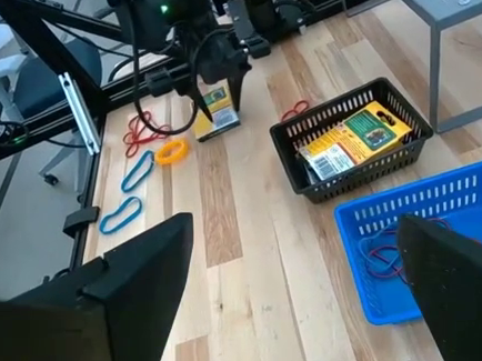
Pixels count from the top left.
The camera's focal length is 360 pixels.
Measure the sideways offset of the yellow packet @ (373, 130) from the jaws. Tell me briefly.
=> Something like 4.7 inches right.
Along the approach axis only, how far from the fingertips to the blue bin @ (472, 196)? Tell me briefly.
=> I'd say 8.7 inches.
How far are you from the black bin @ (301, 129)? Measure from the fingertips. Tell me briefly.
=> Looks like 13.9 inches.
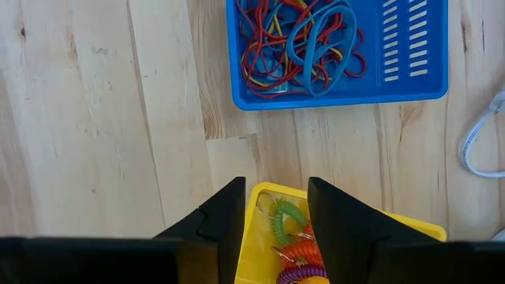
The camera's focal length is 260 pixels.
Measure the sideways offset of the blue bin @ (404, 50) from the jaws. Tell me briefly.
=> Something like 4.4 inches right.
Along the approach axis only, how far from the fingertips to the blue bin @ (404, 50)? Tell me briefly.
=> I'd say 4.9 inches.
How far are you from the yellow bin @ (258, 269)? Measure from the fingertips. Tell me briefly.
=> Looks like 6.0 inches.
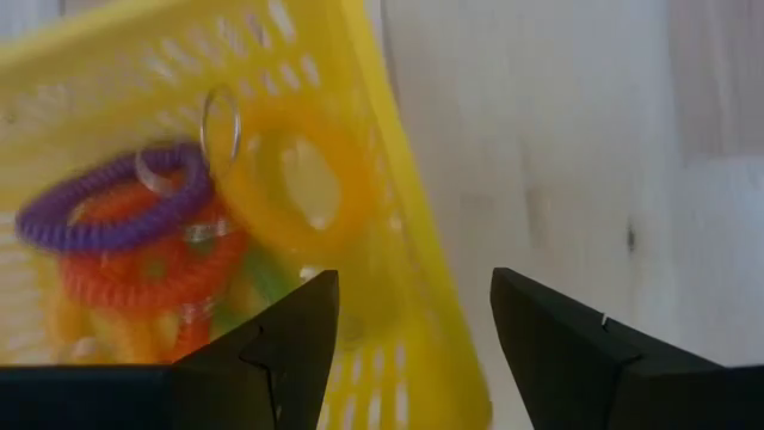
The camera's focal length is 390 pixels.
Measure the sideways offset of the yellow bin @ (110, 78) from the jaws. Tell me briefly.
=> Something like 4.4 inches left.
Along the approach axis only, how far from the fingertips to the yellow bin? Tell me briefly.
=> I'd say 2.1 inches.
